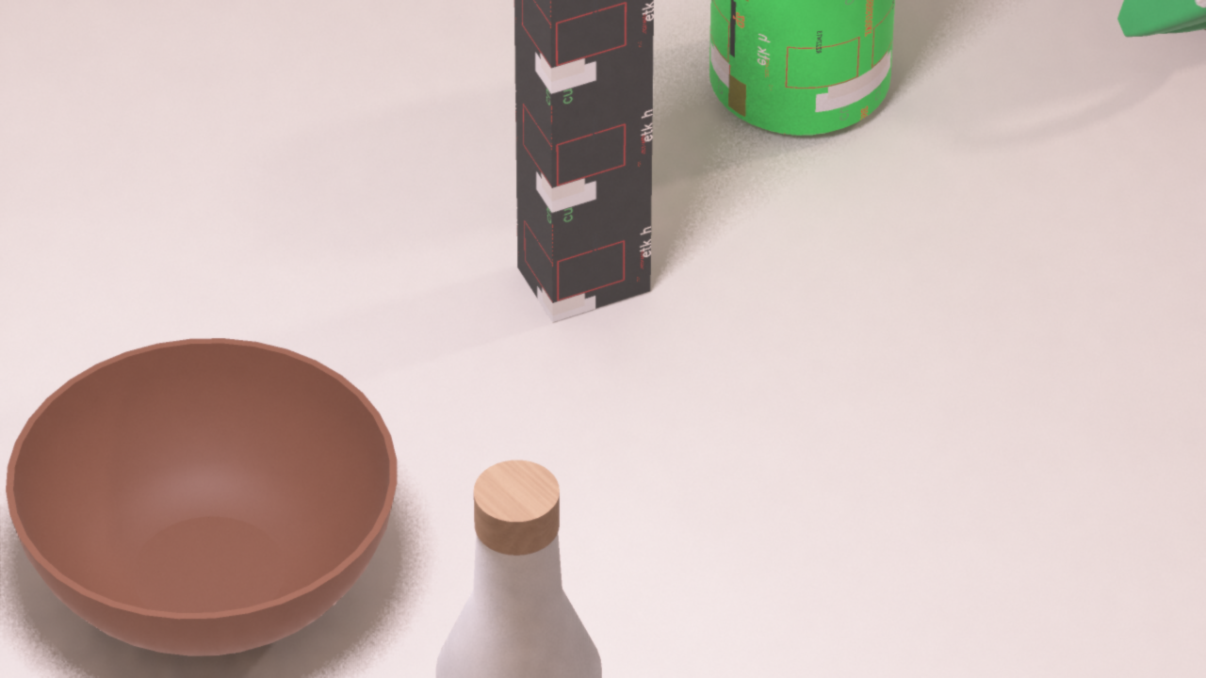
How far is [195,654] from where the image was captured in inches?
82.02

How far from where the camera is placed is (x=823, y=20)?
228.2 cm

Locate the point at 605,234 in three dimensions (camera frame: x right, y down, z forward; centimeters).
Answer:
(0.1, -4.3, 223.0)

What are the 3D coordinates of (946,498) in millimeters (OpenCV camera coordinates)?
(140, 65, 2179)

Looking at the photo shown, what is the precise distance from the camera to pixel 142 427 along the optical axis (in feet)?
7.109

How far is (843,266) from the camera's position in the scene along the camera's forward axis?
227.7 cm

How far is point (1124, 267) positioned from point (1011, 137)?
0.305 ft

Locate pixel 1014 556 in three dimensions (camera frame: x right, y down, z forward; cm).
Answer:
(16.6, 8.8, 215.6)

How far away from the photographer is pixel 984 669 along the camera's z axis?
2.112 metres

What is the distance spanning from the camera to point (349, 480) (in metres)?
2.148

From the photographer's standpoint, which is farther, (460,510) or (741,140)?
(741,140)

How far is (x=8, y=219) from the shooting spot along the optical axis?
2.297m

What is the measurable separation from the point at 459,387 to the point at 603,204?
9.7cm

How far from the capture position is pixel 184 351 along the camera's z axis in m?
2.159

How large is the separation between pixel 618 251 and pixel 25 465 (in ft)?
0.911

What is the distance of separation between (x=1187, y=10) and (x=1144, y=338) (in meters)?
0.326

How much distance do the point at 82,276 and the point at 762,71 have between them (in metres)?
0.306

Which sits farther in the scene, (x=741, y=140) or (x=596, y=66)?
(x=741, y=140)

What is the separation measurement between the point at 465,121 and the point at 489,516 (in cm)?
51.4

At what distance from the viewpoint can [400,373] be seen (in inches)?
87.81
